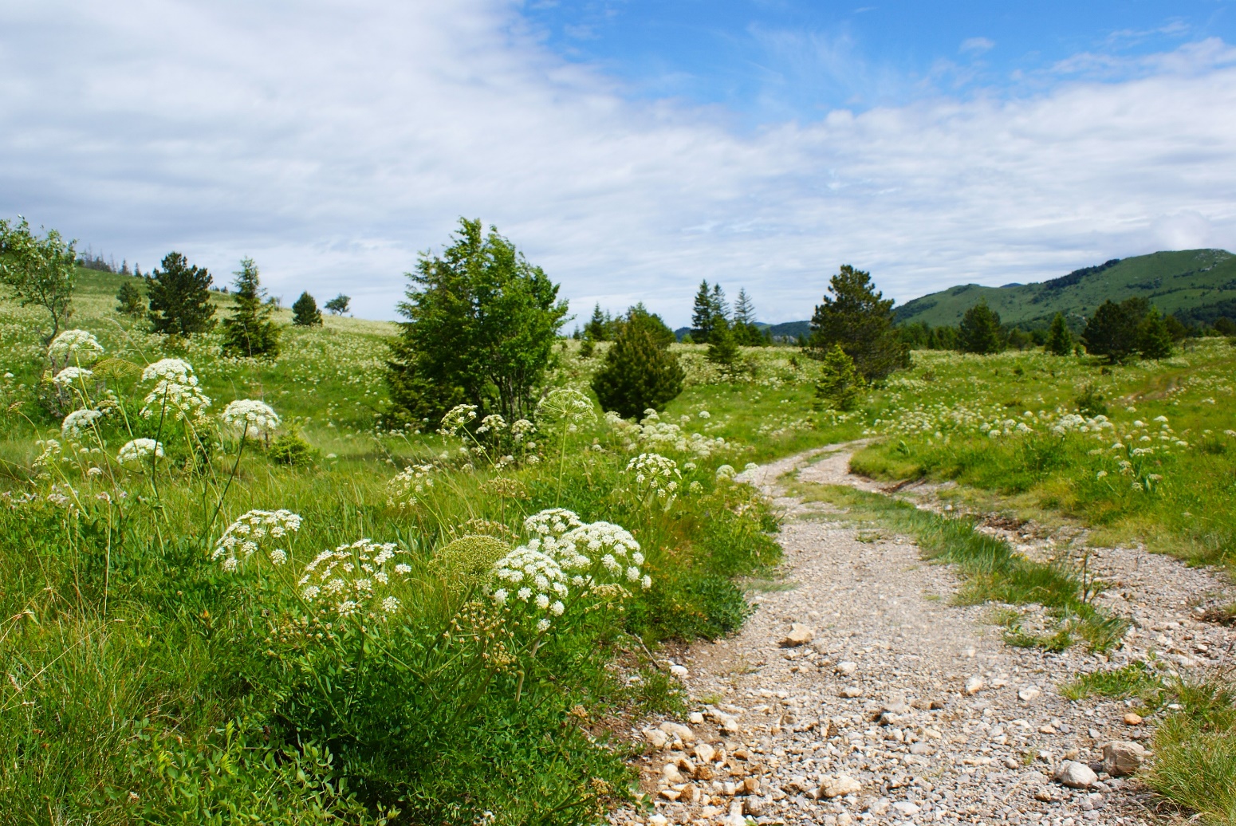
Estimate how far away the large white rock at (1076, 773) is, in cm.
327.9
